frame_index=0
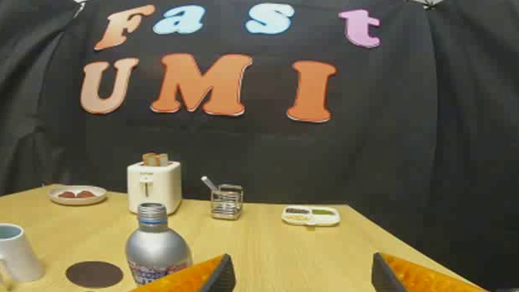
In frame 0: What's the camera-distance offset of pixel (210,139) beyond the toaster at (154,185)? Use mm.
273 mm
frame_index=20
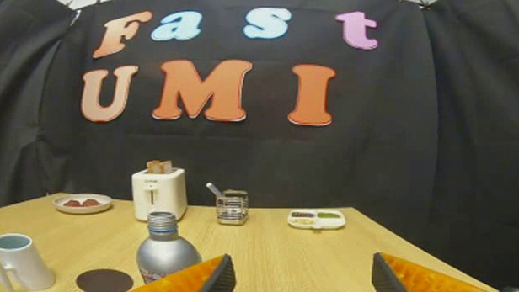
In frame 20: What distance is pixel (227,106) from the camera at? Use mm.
985 mm
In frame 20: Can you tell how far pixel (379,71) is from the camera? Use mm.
925 mm
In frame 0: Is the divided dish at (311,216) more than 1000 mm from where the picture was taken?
no
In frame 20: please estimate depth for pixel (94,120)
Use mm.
1050 mm
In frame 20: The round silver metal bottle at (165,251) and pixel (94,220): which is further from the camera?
pixel (94,220)
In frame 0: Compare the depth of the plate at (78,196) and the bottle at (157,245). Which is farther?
the plate
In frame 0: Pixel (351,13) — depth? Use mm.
949 mm
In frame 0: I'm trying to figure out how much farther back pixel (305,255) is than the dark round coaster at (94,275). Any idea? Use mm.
186 mm
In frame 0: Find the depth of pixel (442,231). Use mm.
774 mm
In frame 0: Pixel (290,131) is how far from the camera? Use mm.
951 mm
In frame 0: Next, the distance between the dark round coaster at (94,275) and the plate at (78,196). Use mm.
607 mm
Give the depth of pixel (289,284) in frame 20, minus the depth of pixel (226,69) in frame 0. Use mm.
-605 mm
